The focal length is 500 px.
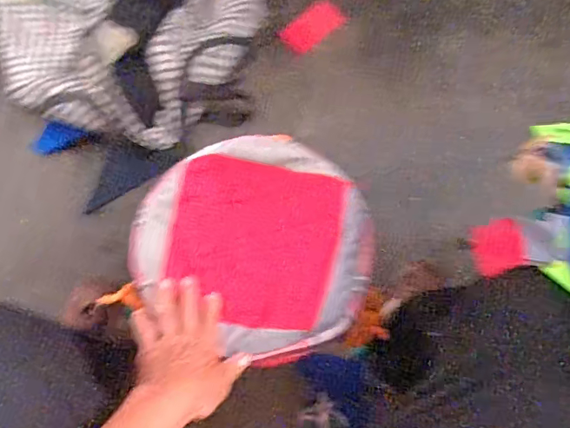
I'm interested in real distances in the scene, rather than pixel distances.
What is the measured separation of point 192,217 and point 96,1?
1.869ft

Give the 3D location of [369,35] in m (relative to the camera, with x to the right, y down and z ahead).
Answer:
(0.180, -0.382, 1.065)

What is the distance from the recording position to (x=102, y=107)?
0.812m

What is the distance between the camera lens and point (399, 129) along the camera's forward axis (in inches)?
38.71

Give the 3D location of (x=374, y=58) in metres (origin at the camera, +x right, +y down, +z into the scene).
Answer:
(0.186, -0.325, 1.044)

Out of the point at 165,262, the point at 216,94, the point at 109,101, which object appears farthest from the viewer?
the point at 216,94

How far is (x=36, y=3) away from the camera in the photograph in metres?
0.919

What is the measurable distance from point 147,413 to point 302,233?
264 mm

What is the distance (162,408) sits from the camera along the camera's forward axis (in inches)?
16.82

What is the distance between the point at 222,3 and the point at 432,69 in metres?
0.438

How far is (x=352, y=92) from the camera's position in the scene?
1022 millimetres

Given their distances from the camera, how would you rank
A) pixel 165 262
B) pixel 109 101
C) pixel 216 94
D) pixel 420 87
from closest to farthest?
1. pixel 165 262
2. pixel 109 101
3. pixel 216 94
4. pixel 420 87

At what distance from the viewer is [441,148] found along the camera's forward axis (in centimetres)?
95.9

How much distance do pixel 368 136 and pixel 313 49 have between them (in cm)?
22.9

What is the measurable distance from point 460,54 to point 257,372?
800 mm

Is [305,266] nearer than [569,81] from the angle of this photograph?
Yes

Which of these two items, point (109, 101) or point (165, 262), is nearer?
point (165, 262)

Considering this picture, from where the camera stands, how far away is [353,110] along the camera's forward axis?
3.308ft

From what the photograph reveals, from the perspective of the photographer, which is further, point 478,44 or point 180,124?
point 478,44

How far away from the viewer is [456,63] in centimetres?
101.6

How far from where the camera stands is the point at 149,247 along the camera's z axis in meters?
0.573

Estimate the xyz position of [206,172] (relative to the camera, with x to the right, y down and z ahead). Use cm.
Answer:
(-9.6, -5.1, 60.1)

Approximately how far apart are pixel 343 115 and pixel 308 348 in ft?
1.921
